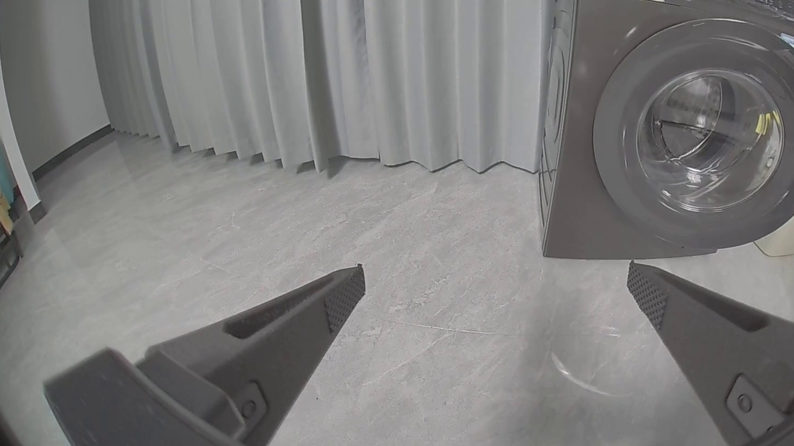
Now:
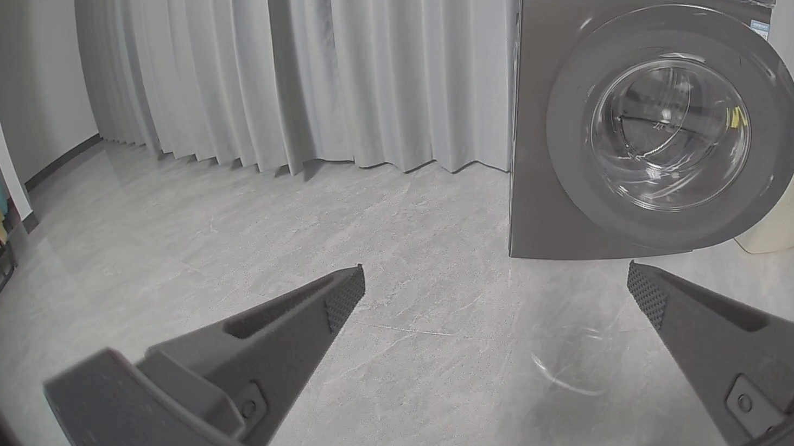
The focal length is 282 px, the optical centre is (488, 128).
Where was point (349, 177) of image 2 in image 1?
[374, 175]
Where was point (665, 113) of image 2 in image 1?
[700, 118]
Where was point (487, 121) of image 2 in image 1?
[516, 122]
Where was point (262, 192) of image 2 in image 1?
[285, 188]
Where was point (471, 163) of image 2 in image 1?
[498, 163]
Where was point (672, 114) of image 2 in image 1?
[706, 120]
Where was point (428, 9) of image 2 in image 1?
[463, 10]
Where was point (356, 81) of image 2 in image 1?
[387, 79]
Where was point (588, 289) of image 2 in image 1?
[619, 288]
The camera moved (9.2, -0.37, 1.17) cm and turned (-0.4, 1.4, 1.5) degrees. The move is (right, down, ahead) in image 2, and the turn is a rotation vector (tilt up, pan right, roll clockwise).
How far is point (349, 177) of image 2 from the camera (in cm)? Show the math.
In image 1: (374, 175)
Lens distortion: too large to triangulate
Depth by eye ≈ 117.4 cm
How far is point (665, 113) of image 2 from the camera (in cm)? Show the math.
In image 1: (700, 118)
Lens distortion: too large to triangulate
Depth by eye ≈ 60.4 cm
